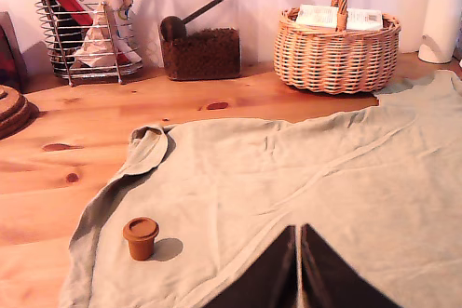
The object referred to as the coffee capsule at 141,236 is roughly 3.9 centimeters long.
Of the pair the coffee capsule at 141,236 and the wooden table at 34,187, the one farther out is the wooden table.
